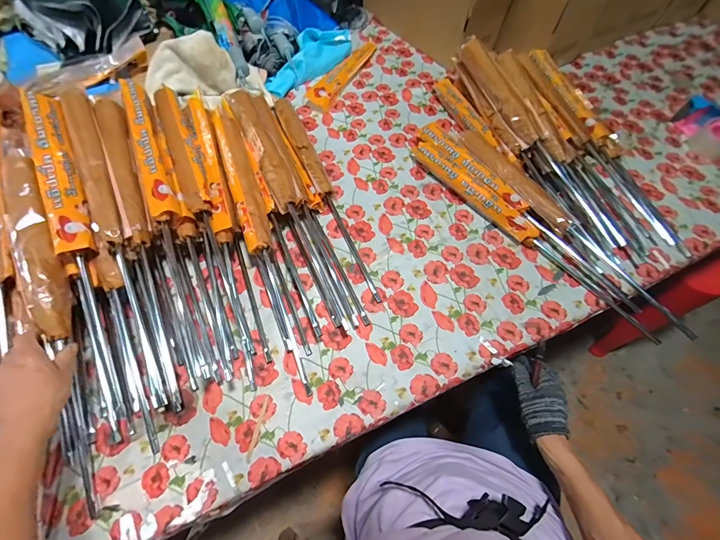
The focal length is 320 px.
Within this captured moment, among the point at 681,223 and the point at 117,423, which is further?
the point at 681,223

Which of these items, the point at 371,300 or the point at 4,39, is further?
the point at 4,39

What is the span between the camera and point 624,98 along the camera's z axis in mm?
930

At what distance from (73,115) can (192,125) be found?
0.615 feet

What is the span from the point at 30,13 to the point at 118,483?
1.022 m

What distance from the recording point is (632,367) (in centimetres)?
137.4

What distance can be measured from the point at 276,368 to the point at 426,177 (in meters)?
0.514

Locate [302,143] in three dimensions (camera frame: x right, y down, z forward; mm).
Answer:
(-128, -282, 716)

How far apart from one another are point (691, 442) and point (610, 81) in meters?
1.382

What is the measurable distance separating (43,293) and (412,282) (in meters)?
0.577

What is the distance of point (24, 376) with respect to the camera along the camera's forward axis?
39.1 cm

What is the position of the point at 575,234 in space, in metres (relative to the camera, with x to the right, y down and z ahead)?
(0.432, -0.071, 0.641)

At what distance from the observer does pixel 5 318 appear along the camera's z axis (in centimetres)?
46.4

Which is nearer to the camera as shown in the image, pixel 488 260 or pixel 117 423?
pixel 117 423

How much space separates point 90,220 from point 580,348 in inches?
65.45

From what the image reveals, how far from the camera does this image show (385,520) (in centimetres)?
45.0

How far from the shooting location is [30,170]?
1.683ft

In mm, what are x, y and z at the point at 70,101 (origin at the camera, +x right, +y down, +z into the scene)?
(-517, -302, 572)

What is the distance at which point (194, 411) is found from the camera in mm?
498

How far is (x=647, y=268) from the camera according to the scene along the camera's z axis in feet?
2.116

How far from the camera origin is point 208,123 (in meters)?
0.646

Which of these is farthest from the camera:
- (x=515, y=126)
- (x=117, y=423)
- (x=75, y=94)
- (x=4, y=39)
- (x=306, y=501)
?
(x=306, y=501)

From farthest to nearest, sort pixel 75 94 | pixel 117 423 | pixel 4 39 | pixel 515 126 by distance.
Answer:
pixel 4 39
pixel 515 126
pixel 75 94
pixel 117 423
